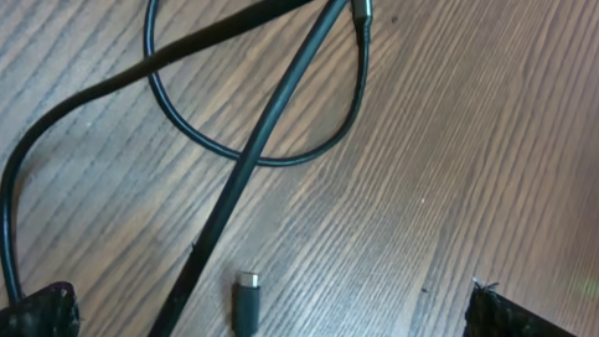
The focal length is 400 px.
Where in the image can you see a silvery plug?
(361, 1)

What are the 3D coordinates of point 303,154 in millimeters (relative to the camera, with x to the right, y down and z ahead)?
(2, -8, 227)

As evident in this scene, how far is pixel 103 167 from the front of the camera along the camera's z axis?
185 mm

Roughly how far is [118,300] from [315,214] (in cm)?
10.9

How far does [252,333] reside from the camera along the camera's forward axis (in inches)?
7.99

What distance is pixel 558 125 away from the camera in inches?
12.64

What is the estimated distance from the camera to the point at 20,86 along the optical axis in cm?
17.4

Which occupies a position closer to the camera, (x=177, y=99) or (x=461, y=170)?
(x=177, y=99)

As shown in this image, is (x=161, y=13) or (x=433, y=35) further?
(x=433, y=35)

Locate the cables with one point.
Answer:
(257, 144)

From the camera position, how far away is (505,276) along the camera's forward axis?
283 millimetres

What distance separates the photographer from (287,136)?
226mm

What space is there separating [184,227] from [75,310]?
4.11 inches

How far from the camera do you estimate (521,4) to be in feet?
1.044

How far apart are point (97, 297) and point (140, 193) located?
0.051m

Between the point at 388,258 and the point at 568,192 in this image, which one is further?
the point at 568,192

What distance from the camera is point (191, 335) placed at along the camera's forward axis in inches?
7.65

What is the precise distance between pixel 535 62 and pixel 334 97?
0.600 ft

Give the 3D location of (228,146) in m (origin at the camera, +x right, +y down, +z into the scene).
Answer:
(-0.038, -0.011, 0.211)
